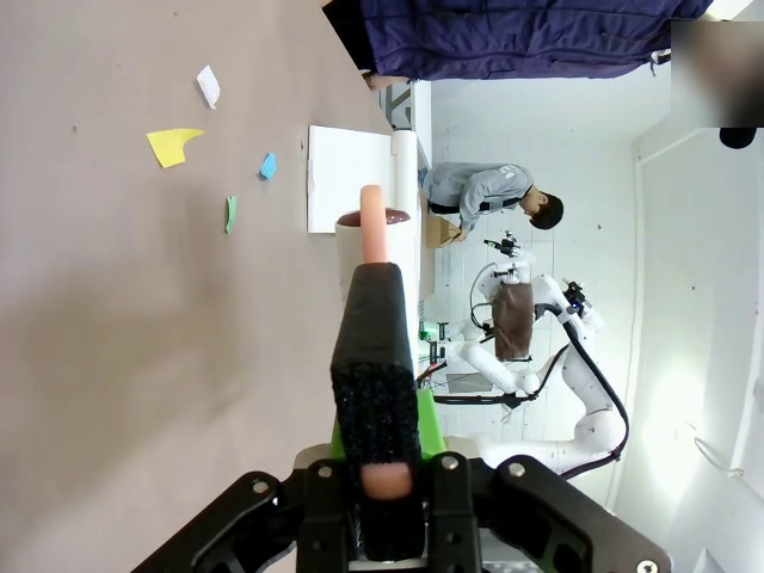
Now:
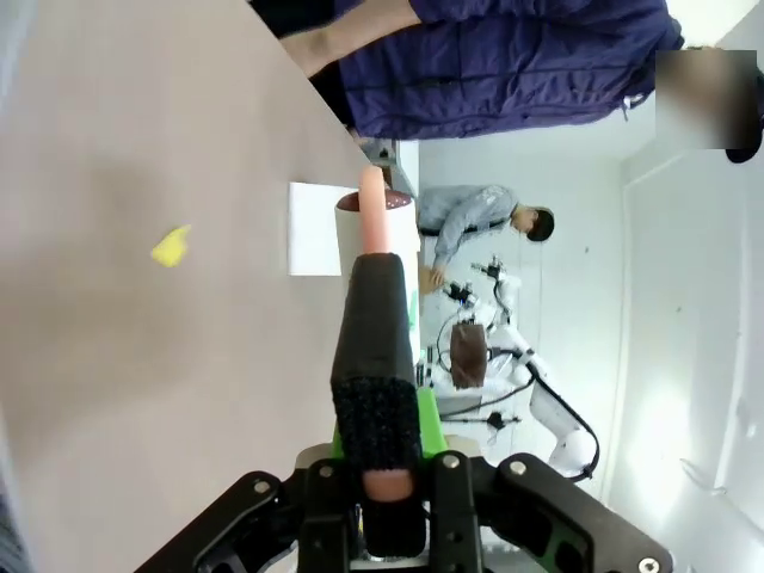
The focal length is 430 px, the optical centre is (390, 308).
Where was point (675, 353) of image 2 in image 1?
[690, 332]
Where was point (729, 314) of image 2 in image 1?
[747, 291]
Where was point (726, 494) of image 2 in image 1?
[742, 476]
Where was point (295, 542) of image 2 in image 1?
on the gripper
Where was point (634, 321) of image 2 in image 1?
[647, 299]
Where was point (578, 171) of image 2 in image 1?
[589, 146]
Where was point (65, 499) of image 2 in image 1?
out of view
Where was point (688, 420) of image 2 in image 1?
[703, 400]
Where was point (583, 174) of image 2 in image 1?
[594, 150]
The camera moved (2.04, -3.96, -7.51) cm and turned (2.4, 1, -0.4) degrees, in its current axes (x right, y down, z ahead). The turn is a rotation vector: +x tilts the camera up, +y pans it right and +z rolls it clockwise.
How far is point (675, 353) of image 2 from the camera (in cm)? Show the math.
In image 1: (690, 332)
Lens distortion: too large to triangulate
Depth ≈ 279.6 cm
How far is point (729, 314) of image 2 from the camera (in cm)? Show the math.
In image 1: (747, 291)
Lens distortion: too large to triangulate
Depth ≈ 209.6 cm
